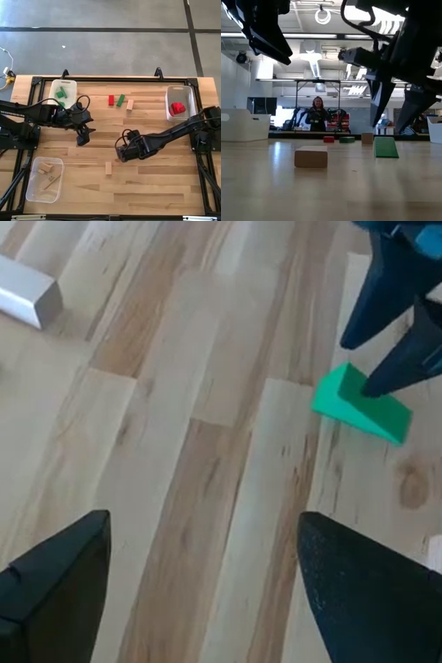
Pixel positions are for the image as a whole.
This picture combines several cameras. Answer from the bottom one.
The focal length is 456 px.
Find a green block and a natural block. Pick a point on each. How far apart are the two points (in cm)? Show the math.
Green block: pixel (362, 405), depth ~ 30.2 cm
Natural block: pixel (14, 290), depth ~ 32.4 cm
Offset in the image plane ~ 25.4 cm
Depth offset = 32.4 - 30.2 = 2.2 cm
Straight-line distance = sqrt(offset in the image plane**2 + depth offset**2) = sqrt(25.4**2 + 2.2**2) = 25.5 cm
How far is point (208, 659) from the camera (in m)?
0.253
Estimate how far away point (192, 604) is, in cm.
26.5
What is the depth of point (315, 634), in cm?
25.8
